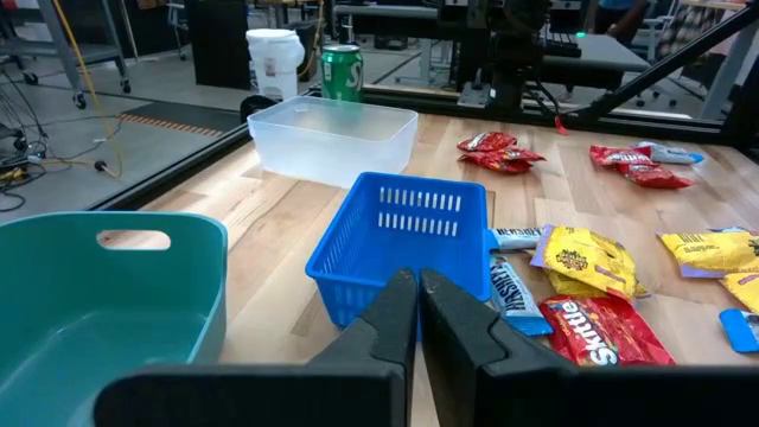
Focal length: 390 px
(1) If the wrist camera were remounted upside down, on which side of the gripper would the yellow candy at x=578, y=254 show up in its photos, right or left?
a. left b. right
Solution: a.
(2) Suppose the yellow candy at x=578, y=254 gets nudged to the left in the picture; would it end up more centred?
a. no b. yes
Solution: b.
